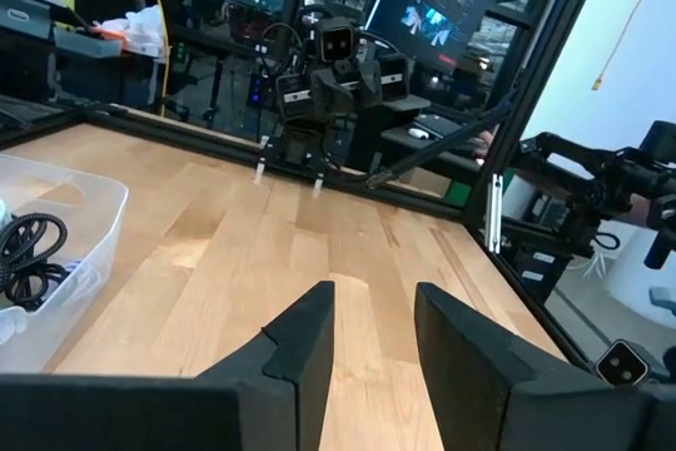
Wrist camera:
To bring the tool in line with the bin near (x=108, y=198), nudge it left.
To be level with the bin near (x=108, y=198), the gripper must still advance 25.7cm.
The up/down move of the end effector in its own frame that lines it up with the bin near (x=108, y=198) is 4.3cm down.
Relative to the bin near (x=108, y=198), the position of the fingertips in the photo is lower.
